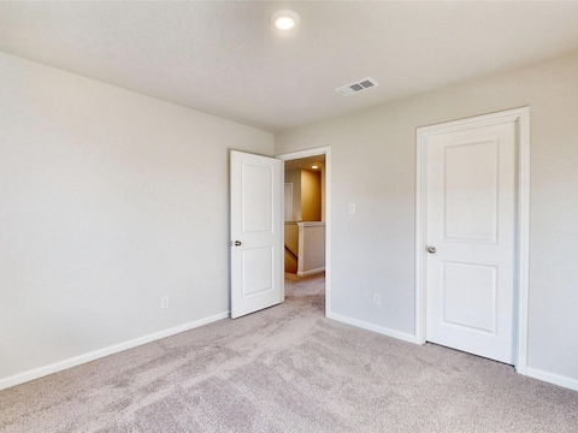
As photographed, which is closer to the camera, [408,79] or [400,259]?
[408,79]

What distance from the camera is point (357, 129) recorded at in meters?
3.11

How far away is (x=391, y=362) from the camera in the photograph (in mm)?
2380

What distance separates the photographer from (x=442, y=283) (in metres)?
2.64

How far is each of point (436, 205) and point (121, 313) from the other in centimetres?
293

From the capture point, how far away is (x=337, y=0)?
151 cm

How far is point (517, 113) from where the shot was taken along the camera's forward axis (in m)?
2.19

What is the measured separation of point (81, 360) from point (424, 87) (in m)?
3.57

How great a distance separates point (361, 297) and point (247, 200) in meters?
1.68

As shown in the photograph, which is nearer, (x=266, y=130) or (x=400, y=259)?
(x=400, y=259)

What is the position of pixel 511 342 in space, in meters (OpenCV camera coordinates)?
(1.72, 0.98, 2.30)

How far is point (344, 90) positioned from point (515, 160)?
144 cm

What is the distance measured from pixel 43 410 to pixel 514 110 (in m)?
3.73

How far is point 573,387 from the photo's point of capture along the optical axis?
1.99 m

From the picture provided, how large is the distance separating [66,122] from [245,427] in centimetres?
247

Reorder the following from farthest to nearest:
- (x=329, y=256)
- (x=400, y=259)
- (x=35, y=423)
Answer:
(x=329, y=256), (x=400, y=259), (x=35, y=423)

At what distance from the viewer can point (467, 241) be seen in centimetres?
249

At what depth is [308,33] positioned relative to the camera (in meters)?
1.77

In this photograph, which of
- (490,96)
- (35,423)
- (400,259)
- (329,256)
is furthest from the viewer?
(329,256)

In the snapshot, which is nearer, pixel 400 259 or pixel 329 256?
pixel 400 259

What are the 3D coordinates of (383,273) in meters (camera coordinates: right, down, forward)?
(0.94, 0.57, 2.95)

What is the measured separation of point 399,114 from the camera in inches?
111

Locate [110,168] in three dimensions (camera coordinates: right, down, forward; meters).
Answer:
(-1.50, -0.40, 2.54)
